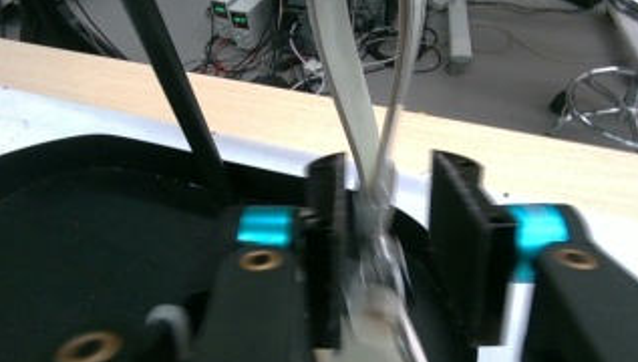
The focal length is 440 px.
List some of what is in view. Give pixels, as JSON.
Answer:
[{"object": "strap", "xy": [371, 135]}]

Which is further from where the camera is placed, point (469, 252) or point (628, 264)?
point (628, 264)

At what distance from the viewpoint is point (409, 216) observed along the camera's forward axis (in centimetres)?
22.2

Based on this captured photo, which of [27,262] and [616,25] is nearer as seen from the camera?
[27,262]

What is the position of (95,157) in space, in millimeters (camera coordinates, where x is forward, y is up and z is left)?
(282, 15, 140)

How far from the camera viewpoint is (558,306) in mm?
60

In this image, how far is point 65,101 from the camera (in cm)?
33.9

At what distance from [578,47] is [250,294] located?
6.001 feet

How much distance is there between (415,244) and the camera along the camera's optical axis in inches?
8.77

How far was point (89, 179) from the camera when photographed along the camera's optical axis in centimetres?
28.2

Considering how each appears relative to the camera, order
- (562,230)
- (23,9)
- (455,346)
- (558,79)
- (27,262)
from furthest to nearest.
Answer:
(558,79)
(23,9)
(27,262)
(455,346)
(562,230)

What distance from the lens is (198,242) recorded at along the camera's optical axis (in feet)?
0.806

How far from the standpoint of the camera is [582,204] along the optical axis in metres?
0.269

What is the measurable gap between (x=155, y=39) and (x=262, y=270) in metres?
0.130

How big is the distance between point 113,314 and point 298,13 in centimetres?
135.5

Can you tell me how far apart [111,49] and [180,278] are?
1.166 metres

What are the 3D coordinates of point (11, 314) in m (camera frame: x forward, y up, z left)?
(0.225, -0.066, 0.152)

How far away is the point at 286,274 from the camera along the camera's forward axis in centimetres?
6.5
